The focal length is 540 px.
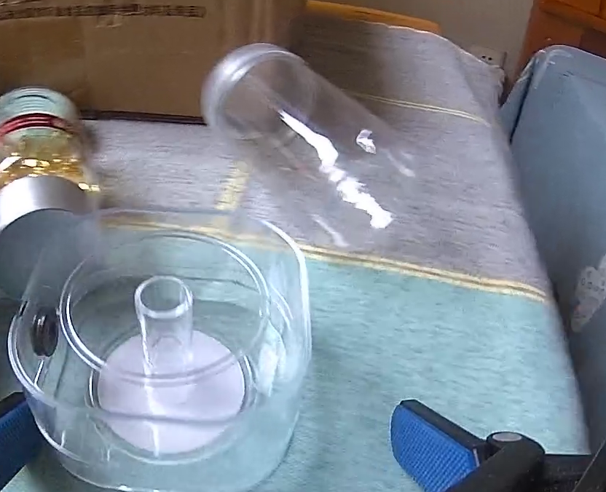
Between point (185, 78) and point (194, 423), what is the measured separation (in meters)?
0.17

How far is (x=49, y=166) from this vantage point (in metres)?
0.17

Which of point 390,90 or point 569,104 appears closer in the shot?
point 390,90

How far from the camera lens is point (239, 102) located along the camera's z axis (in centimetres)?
22.8

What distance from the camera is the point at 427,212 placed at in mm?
241

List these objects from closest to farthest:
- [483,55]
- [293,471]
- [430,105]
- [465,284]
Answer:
[293,471], [465,284], [430,105], [483,55]

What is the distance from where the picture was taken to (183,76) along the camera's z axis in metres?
0.25

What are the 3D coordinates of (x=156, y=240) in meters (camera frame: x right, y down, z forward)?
(-0.056, -0.002, 0.204)

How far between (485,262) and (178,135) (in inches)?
6.26

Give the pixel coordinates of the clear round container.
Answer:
[164, 346]

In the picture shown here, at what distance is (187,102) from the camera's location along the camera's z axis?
263mm

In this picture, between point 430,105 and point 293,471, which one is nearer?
point 293,471

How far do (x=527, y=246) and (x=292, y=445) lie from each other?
0.15 meters

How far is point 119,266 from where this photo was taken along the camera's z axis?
187 mm

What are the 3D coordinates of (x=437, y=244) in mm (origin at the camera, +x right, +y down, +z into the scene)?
(57, -1, 224)

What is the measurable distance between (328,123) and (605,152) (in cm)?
57.8

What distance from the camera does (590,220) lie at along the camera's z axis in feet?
2.10

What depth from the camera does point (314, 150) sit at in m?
0.21
